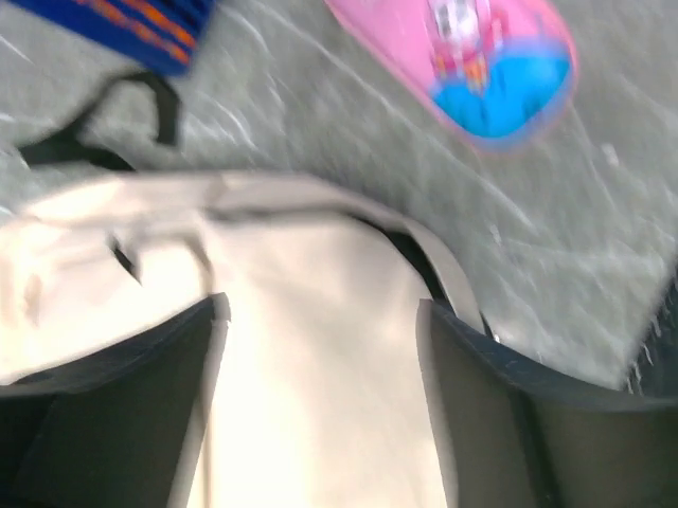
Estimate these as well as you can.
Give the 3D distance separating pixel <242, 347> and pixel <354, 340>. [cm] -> 7.1 cm
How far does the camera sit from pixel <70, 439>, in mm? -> 64 mm
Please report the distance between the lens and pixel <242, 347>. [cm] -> 25.9 cm
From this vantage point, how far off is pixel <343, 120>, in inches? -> 14.6 in
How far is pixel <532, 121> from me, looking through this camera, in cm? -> 33.2 cm
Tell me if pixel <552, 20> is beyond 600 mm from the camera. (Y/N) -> N
